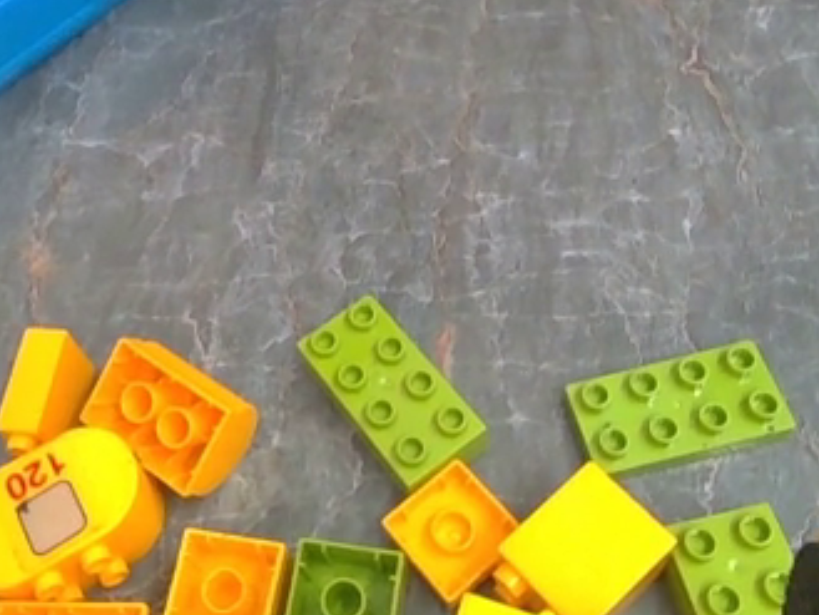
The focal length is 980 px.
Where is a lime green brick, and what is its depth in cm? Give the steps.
Pixel: (713, 402)
Endpoints: (581, 435), (774, 386)
Size in the image = √((774 - 581)² + (435 - 386)²) = 199 px
Actual size ≈ 6.3 cm
Depth = focal length · actual size / size in the image = 980 · 6.3 / 199 = 31.0 cm
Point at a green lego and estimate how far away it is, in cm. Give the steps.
Pixel: (387, 384)
Endpoints: (334, 317), (447, 460)
Size in the image = √((447 - 334)² + (460 - 317)²) = 182 px
Actual size ≈ 6.3 cm
Depth = focal length · actual size / size in the image = 980 · 6.3 / 182 = 33.9 cm
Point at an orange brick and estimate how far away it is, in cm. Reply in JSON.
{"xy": [225, 601], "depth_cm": 29.2}
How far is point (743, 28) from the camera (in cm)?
40.6
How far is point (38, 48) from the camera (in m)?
0.438
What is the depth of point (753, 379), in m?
0.311
